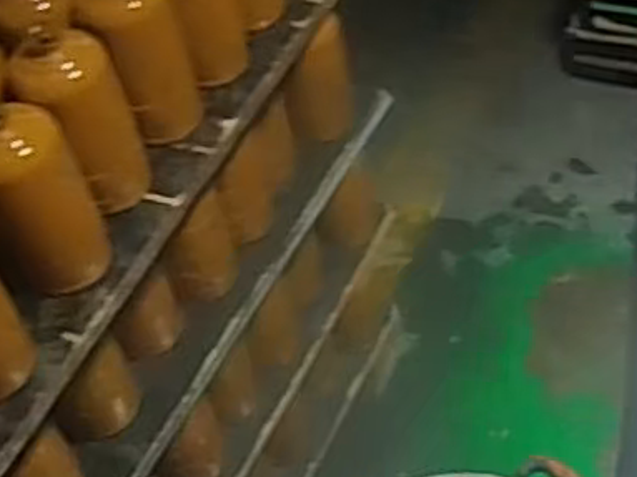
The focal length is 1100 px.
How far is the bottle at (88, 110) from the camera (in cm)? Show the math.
Endpoints: (26, 35), (147, 195)
Real span ~ 17.2 cm
Span in the image = sqrt((147 - 26)**2 + (195 - 35)**2) = 201 px
Distance = focal length * real span / span in the image = 1100 * 17.2 / 201 = 94.1 cm
